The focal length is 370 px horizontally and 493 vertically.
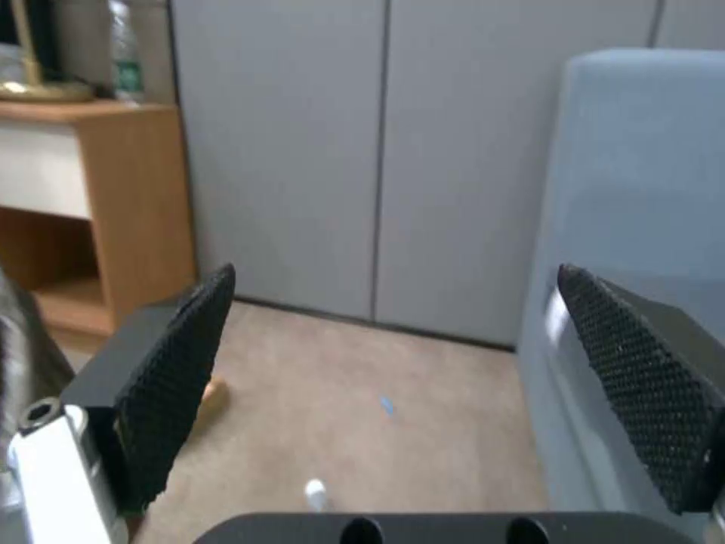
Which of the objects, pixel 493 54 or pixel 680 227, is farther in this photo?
pixel 493 54

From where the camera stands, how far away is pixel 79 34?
104.0cm

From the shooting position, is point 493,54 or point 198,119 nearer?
point 493,54

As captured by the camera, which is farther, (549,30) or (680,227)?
(549,30)

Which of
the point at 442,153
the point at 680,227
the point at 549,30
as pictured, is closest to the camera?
the point at 680,227

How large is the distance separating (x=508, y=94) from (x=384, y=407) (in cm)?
59.2

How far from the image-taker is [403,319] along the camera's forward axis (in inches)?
41.50

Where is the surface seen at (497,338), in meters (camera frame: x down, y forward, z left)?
(0.137, 1.002, -0.374)

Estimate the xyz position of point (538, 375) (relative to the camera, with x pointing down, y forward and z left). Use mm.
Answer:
(155, 721, -352)

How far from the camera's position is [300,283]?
109.7cm

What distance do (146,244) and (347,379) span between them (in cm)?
57.6

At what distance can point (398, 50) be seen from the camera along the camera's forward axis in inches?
33.11

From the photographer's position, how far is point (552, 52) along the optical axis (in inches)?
30.00

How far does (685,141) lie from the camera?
62.3 centimetres

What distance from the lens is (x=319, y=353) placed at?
3.143 ft

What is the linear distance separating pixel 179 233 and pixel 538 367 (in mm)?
962

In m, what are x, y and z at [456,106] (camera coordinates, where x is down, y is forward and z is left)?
(-0.286, 0.847, -0.222)

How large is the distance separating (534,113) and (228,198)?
2.675 ft

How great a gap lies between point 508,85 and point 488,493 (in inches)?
24.96

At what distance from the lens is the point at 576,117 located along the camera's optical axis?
0.70 metres

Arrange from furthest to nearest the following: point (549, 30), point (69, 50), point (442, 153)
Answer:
point (69, 50), point (442, 153), point (549, 30)

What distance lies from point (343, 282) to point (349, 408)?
0.32m

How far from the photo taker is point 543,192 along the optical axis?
0.85m
